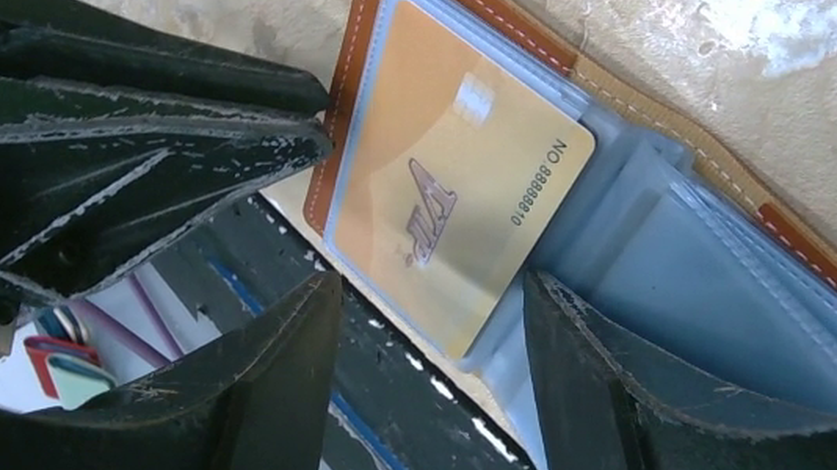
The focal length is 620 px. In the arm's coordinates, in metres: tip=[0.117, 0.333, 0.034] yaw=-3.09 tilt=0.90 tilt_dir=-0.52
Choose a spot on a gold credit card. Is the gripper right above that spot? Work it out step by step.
Gold credit card: pixel (460, 166)
Spot straight below the gripper: (459, 270)
Error right in the image ~ 0.001 m
Error up in the image ~ 0.029 m
Image right, in the arm's axes = (cos(yaw), sin(yaw)) = (cos(-3.09), sin(-3.09)) = (-0.999, -0.052)
Image up, in the arm's axes = (-sin(yaw), cos(yaw)) = (0.052, -0.999)
Move = error right * image right + error up * image up = 0.001 * (-0.999, -0.052) + 0.029 * (0.052, -0.999) = (0.001, -0.029) m
Target = tip + move = (0.117, 0.333) + (0.001, -0.029) = (0.118, 0.304) m
Distance to move = sqrt(0.001**2 + (-0.029)**2) = 0.029 m
Lined up (within 0.02 m)? 0.029 >= 0.02, so no
